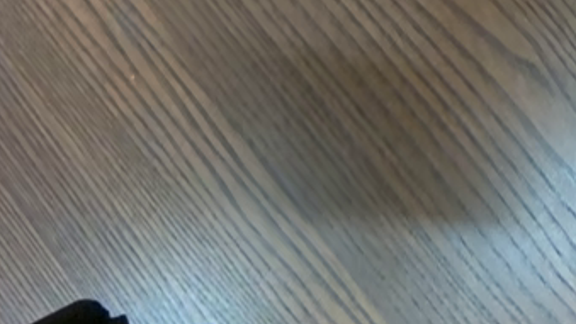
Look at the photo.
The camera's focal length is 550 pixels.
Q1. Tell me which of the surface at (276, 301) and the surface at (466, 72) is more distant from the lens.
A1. The surface at (276, 301)

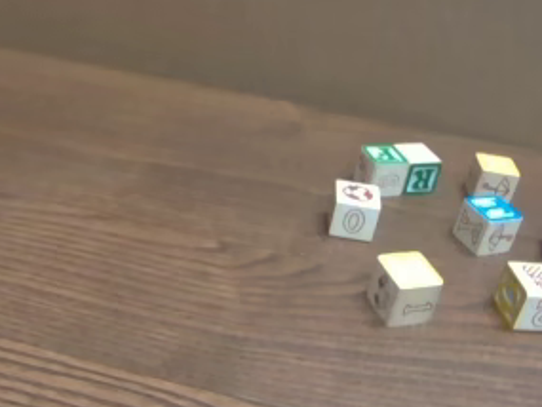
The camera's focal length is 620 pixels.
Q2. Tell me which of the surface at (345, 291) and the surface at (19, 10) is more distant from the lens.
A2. The surface at (19, 10)

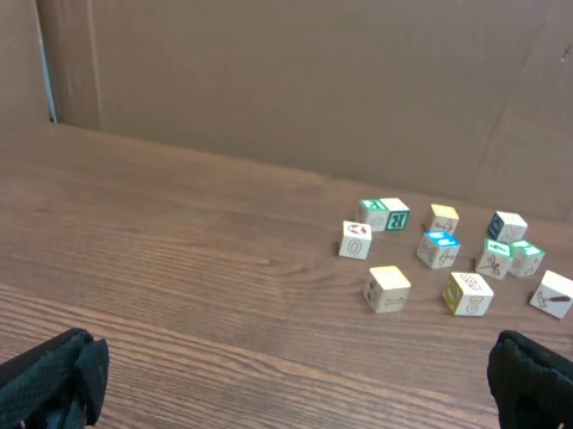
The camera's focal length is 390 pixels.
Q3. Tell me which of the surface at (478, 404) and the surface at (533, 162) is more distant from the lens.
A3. The surface at (533, 162)

